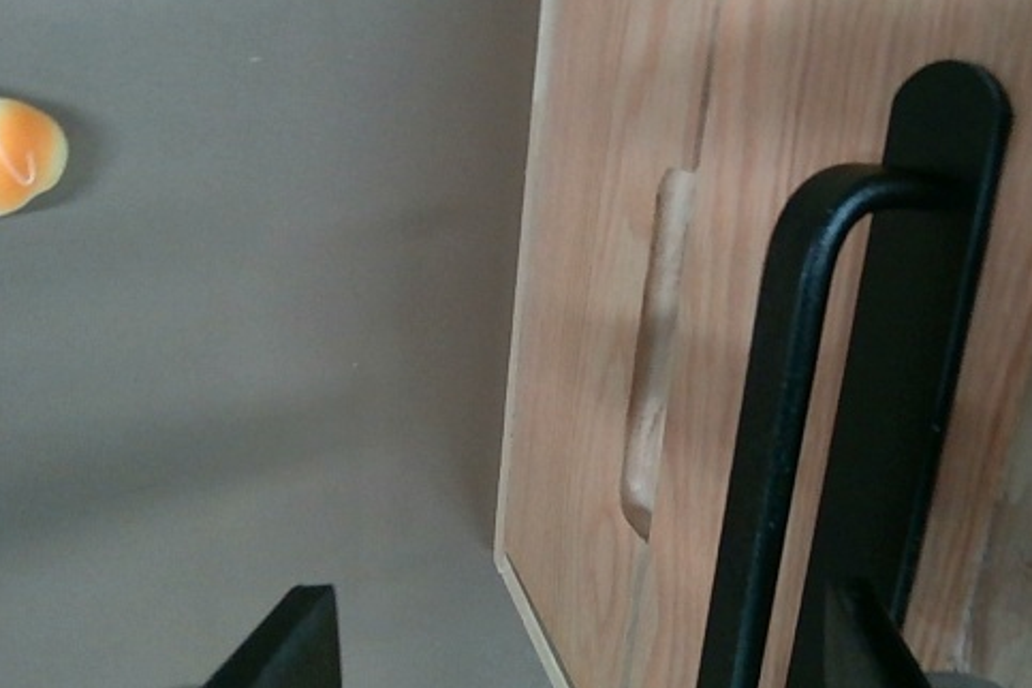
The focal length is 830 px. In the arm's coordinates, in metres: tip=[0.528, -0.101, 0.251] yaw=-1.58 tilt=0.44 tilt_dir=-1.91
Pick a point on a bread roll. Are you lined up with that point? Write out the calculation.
Bread roll: at (7, 150)
Going straight down, the gripper lands at: (391, 259)
Error right in the picture ~ -0.130 m
Error up in the picture ~ 0.061 m
Picture right, in the arm's axes = (cos(yaw), sin(yaw)) = (cos(-1.58), sin(-1.58)) = (-0.009, -1.000)
Picture up, in the arm's axes = (-sin(yaw), cos(yaw)) = (1.000, -0.009)
Move = error right * picture right + error up * picture up = -0.130 * (-0.009, -1.000) + 0.061 * (1.000, -0.009) = (0.062, 0.129) m
Target = tip + move = (0.528, -0.101) + (0.062, 0.129) = (0.590, 0.028) m
Length of the move = sqrt(0.062**2 + 0.129**2) = 0.143 m
Lined up (within 0.02 m)? 0.143 >= 0.02, so no
